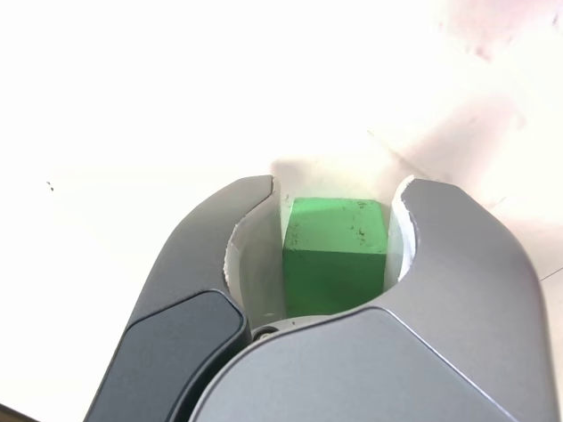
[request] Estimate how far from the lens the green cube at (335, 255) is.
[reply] 5 inches
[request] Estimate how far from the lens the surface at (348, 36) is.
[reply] 5 inches
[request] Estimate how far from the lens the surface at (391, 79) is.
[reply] 5 inches
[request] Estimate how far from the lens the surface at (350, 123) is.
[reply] 6 inches
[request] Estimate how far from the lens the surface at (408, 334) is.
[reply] 2 inches
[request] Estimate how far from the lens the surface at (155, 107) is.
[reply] 6 inches
